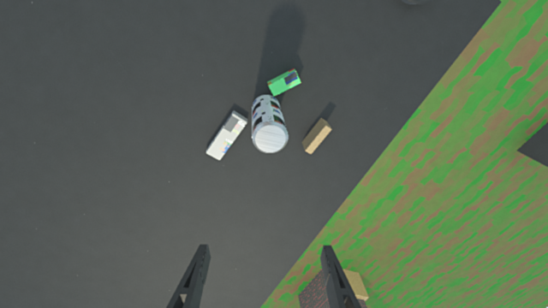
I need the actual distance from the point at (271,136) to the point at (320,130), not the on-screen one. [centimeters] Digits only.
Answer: 14.8
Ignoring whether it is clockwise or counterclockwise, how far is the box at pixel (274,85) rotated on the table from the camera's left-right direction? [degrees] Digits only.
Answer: 26
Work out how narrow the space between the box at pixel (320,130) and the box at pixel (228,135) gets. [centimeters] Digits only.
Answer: 12.6
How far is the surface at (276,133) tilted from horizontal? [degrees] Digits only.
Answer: 0
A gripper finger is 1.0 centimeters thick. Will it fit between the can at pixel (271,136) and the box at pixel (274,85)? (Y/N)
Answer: N
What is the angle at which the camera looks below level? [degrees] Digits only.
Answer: 59
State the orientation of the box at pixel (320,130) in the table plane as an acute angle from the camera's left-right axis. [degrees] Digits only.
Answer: 56
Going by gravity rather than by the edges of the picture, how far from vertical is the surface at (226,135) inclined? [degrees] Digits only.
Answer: 90
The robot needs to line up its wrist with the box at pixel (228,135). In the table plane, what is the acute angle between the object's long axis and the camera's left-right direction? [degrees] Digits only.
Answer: 53
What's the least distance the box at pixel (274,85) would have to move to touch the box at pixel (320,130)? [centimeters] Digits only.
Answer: 9.2
